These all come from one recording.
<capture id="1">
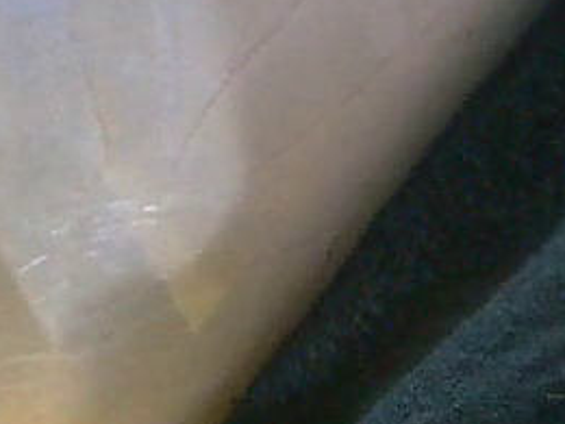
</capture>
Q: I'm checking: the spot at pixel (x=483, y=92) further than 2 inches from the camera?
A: yes
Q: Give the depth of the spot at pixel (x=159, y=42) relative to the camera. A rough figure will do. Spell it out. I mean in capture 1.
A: two inches
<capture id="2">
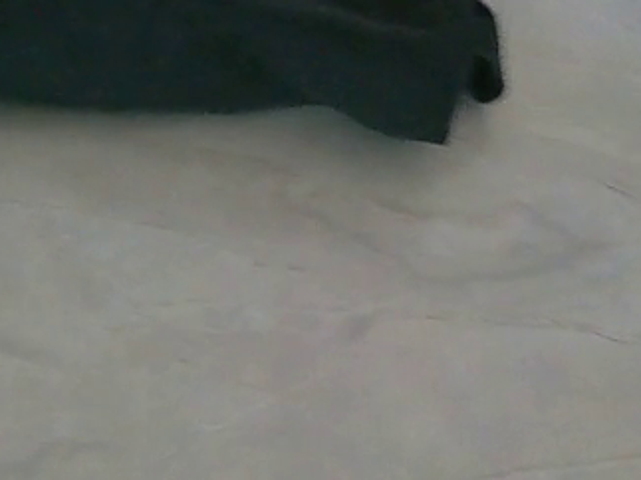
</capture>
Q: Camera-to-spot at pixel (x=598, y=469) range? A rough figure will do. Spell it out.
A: seven inches
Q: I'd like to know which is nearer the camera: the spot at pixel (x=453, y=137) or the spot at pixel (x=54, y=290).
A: the spot at pixel (x=54, y=290)
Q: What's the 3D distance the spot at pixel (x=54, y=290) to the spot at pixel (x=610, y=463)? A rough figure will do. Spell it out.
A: six inches
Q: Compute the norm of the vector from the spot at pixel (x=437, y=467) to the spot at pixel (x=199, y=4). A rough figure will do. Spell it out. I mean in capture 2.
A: six inches
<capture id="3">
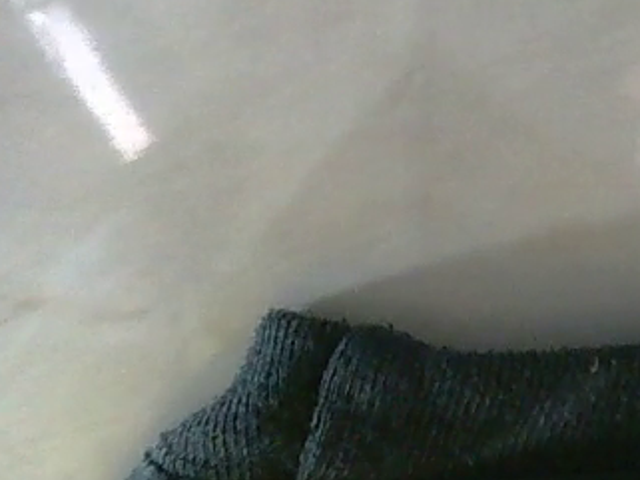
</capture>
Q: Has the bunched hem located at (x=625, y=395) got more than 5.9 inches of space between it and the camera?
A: no
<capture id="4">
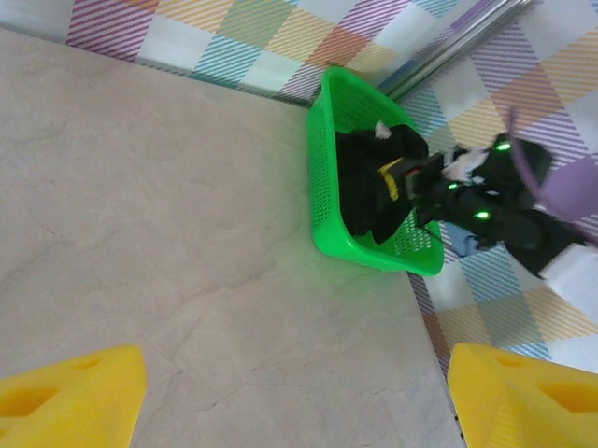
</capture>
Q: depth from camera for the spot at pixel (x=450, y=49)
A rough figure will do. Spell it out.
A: twenty-seven inches
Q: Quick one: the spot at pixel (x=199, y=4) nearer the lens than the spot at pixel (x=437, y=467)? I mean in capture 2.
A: no
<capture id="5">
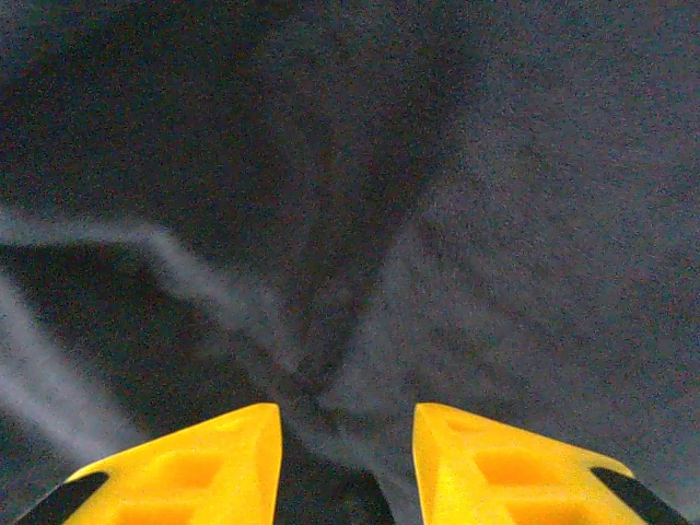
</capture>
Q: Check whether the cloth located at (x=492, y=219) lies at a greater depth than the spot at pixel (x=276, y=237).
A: yes
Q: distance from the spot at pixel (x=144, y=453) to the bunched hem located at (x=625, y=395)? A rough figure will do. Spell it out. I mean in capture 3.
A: two inches
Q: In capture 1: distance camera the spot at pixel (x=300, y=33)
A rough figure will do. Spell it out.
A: two inches
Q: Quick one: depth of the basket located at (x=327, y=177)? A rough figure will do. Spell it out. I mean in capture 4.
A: twenty-two inches
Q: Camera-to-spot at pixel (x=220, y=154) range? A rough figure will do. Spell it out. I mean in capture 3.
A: three inches
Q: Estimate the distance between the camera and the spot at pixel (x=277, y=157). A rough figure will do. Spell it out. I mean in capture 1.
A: two inches
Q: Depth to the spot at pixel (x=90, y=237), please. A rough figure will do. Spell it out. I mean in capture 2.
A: nine inches
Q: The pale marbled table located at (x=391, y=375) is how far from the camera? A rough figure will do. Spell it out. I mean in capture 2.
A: eight inches
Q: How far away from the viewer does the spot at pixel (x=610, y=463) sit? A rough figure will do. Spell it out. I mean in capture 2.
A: seven inches
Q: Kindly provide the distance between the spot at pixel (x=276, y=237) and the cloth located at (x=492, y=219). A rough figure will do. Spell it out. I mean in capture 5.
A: three inches
